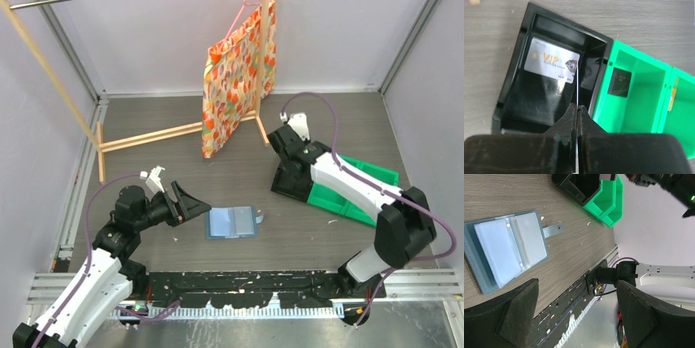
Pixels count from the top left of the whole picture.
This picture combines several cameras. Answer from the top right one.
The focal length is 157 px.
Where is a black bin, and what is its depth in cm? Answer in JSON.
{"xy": [534, 105], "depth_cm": 25.8}
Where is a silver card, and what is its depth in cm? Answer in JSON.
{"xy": [552, 65], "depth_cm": 26.5}
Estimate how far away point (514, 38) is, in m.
0.245
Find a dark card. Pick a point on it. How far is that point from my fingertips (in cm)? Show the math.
Where the fingertips would meet: pixel (577, 108), depth ≈ 14.9 cm
Dark card: pixel (619, 82), depth ≈ 31.7 cm
Ahead = object depth − fingertip depth = 31.7 − 14.9 = 16.8 cm
Right of the fingertips ≈ 8.3 cm
Down from the fingertips ≈ -3.0 cm
Total distance = √(ahead² + right² + down²) = √(16.8² + 8.3² + (-3.0)²) = 19.0 cm
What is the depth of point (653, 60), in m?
0.249
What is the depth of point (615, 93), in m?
0.316
